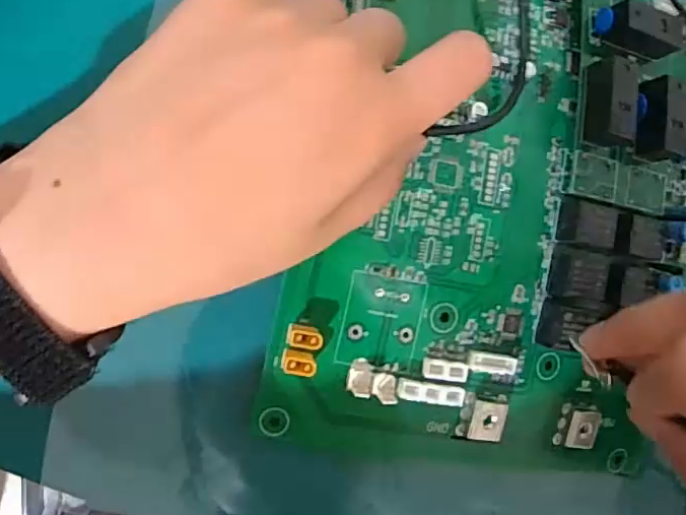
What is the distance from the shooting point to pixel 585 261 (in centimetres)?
21.9

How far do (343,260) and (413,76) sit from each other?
75 mm

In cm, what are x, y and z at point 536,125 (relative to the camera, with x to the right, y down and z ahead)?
(7.6, -4.8, 22.8)

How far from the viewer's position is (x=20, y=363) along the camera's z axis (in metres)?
0.134

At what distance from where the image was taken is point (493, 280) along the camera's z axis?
0.229 m

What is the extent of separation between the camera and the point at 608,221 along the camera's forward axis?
220 millimetres

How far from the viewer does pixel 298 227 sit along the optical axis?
0.532 feet

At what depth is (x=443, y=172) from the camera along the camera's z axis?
223 millimetres

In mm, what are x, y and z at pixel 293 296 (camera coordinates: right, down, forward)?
(-17, 13, 216)

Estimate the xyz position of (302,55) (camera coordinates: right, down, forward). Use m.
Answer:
(-0.009, -0.050, 0.149)

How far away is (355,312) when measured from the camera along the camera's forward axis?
0.219 meters

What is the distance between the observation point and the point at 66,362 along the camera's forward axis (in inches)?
5.46

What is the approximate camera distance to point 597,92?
22.4cm
